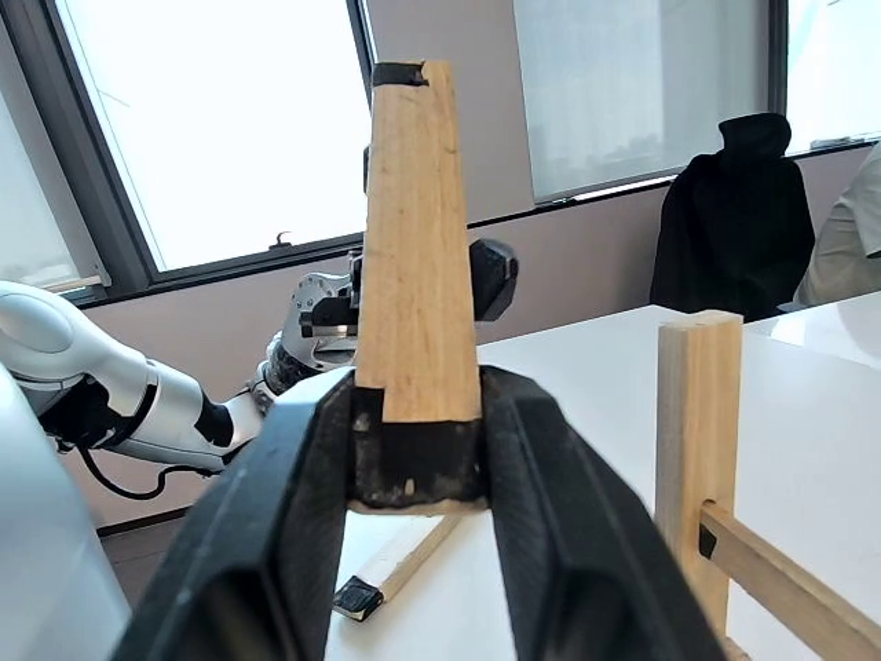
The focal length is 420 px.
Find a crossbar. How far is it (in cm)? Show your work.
Pixel: (777, 573)
Opposite edges: (770, 611), (803, 567)
Apparent span = sqrt((803 - 770)^2 + (611 - 567)^2) = 55 px
Actual span: about 2.4 cm
Distance from the camera = focal length * actual span / apparent span = 420 * 2.4 / 55 = 18.3 cm
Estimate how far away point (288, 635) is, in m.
0.060
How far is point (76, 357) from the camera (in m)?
0.279
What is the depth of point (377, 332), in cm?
9.7
